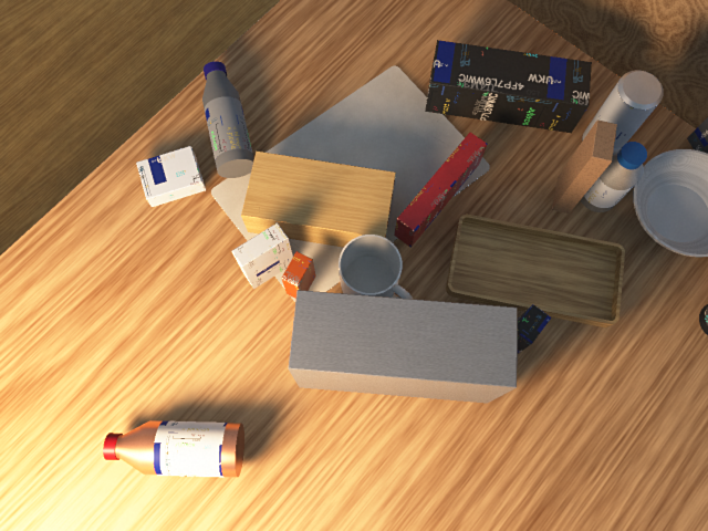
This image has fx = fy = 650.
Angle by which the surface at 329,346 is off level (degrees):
0
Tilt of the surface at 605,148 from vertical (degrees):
90
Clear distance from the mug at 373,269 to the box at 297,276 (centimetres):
3.1
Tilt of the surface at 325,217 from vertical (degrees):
90
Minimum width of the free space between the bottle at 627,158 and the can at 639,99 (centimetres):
2.5
